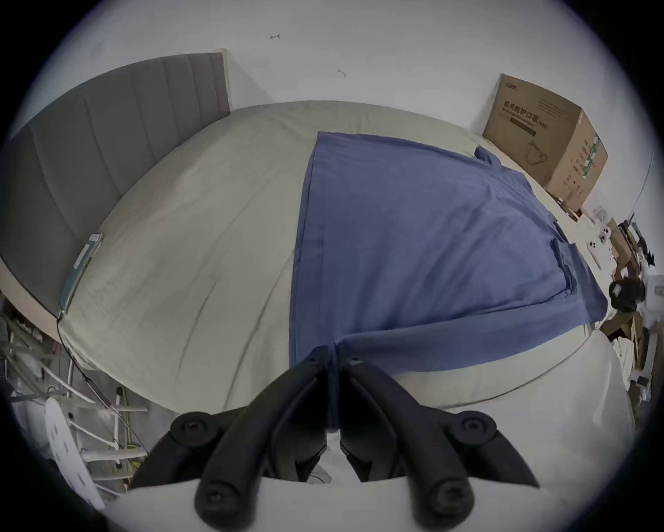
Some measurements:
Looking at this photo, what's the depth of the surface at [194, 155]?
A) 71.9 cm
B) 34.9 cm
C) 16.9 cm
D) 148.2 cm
B)
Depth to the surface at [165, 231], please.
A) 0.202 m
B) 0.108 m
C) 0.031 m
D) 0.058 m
A)
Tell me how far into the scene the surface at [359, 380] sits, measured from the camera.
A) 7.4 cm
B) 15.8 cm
A)
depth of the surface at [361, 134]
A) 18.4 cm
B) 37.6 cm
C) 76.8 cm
B)
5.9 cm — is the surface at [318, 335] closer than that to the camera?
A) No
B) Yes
A)
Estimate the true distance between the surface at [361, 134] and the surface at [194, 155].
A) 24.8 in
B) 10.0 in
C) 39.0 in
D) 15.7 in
D)
